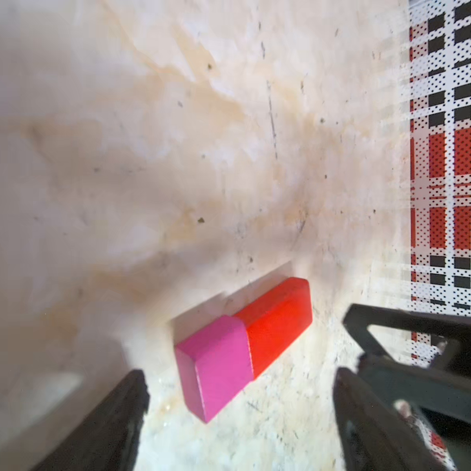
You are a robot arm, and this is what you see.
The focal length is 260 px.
> How wide does the hand have to open to take the magenta block near [214, 362]? Reply in plain English.
0.033 meters or so.
> the depth at the magenta block near [214, 362]? Reply in plain English.
Estimated at 0.111 meters.
> How far is the red-orange block near [277, 318] from where the picture was taken? Reply in plain English.
That's 0.143 meters.
